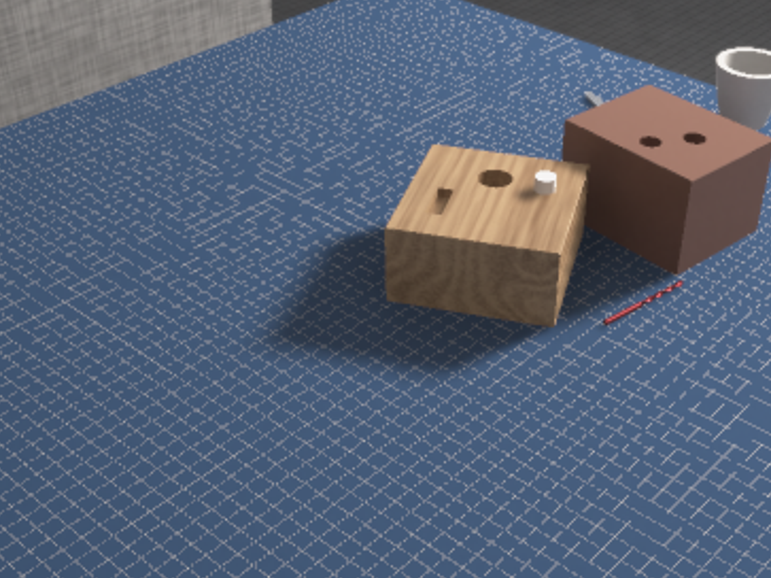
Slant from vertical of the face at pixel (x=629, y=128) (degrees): 89
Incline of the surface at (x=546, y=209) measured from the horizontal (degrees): 0
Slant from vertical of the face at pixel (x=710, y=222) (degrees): 0
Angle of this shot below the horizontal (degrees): 35
